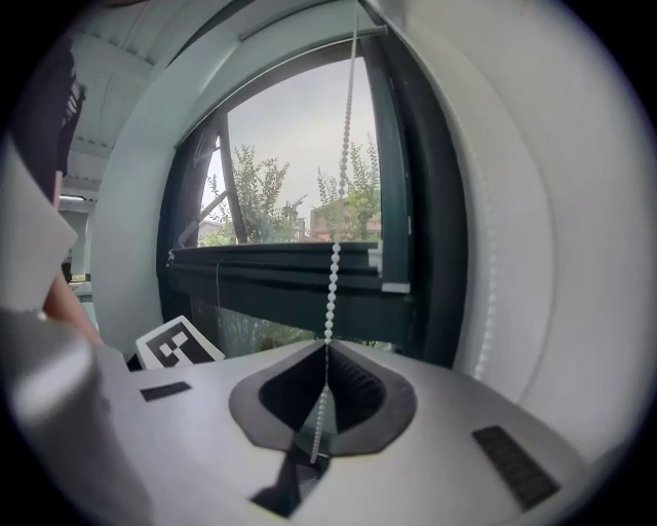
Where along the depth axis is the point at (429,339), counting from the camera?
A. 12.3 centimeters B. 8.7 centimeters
A

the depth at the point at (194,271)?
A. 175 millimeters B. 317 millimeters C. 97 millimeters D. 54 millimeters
B

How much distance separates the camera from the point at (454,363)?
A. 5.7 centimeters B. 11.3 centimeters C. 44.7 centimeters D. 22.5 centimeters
B

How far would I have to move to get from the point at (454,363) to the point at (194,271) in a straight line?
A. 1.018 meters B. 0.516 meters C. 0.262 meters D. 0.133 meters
B

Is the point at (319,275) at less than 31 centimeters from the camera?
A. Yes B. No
A

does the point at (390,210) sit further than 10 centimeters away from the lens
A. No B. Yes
B

